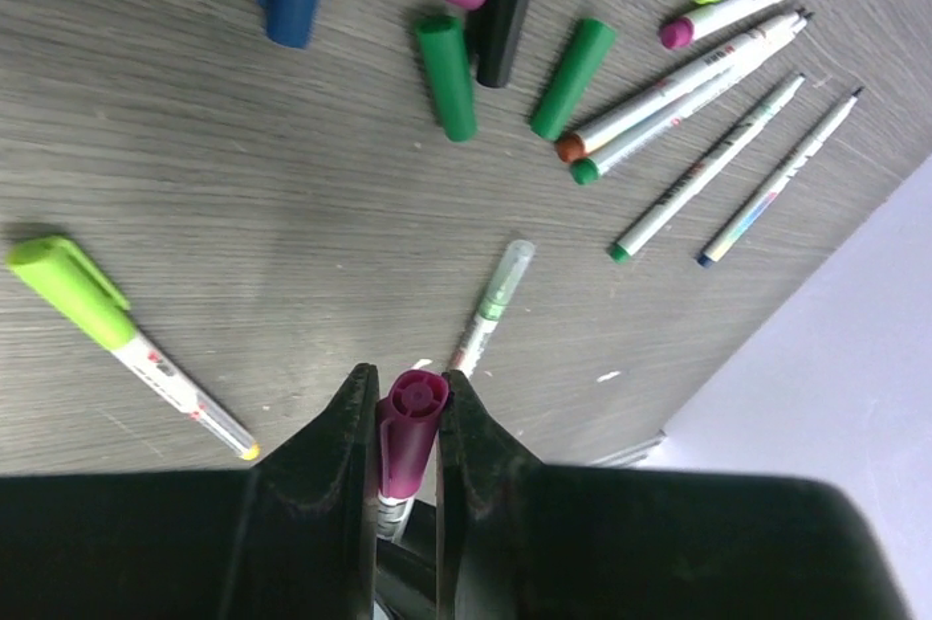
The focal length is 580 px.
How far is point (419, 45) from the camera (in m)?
0.168
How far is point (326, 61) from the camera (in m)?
0.157
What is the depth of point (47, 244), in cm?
14.5
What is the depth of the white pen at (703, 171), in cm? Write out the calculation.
True span: about 13.0 cm
Opposite edges: (614, 258), (803, 76)
Span in the image = sqrt((803 - 614)^2 + (258 - 76)^2) = 262 px
Depth = focal length * true span / span in the image = 580 * 13.0 / 262 = 28.8 cm
